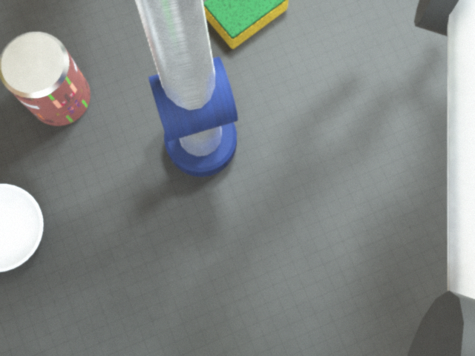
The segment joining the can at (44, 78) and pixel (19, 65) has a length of 3.0 cm.
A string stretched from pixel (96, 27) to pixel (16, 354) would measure 39.9 cm.
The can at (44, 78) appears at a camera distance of 66.4 cm.
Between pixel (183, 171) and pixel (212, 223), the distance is 7.0 cm.
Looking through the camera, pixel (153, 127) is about 76.8 cm away.
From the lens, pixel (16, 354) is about 71.3 cm away.
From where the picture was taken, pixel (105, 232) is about 74.2 cm away.
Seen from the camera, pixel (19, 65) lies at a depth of 66.7 cm.
